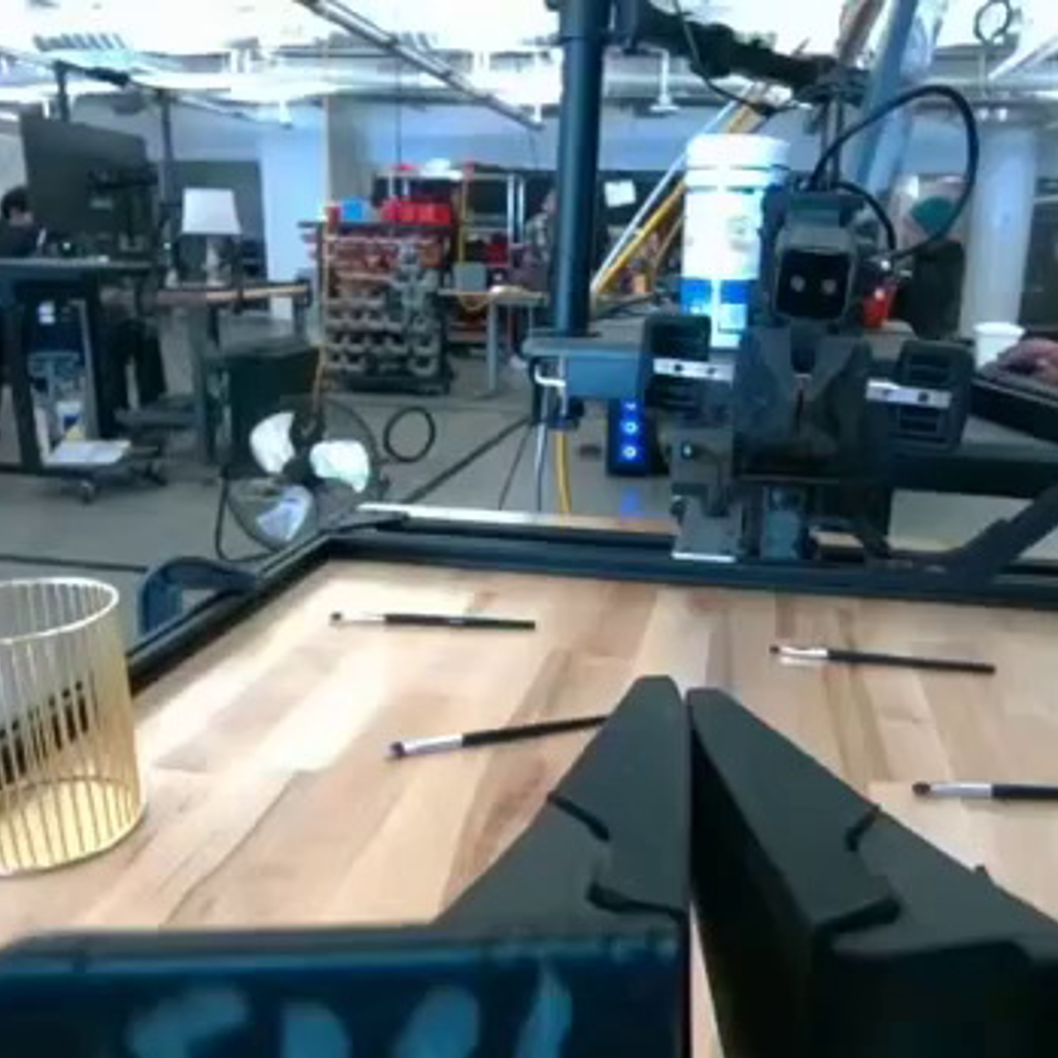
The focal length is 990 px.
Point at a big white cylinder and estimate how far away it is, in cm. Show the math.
Position in the image: (734, 162)
Edge pixels: (720, 344), (739, 135)
Apparent span = sqrt((739 - 720)**2 + (344 - 135)**2) = 210 px
Physical span ~ 11.3 cm
Distance from the camera = focal length * physical span / apparent span = 990 * 11.3 / 210 = 53.3 cm
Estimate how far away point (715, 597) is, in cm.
53.4
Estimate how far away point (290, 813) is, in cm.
36.1
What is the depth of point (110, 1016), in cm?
3.6
